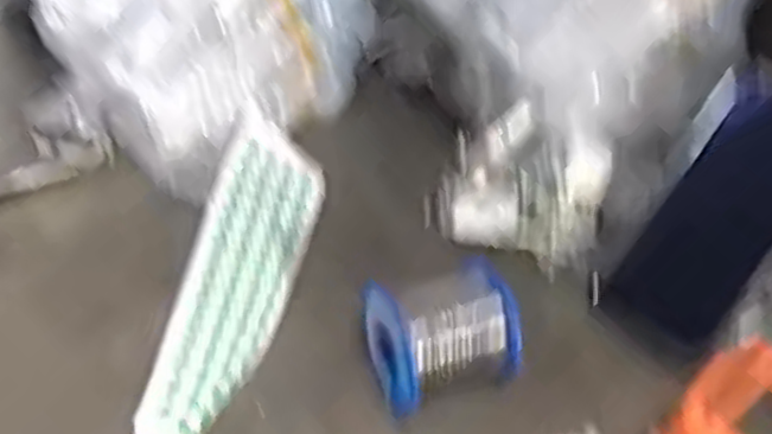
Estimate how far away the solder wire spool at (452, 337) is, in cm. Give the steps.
Opposite edges: (368, 353), (519, 317)
Actual size ≈ 8.2 cm
Apparent size = √((519 − 368)² + (353 − 317)²) = 155 px
Focal length ≈ 870 px
Depth = focal length × actual size / apparent size = 870 × 8.2 / 155 = 46.0 cm
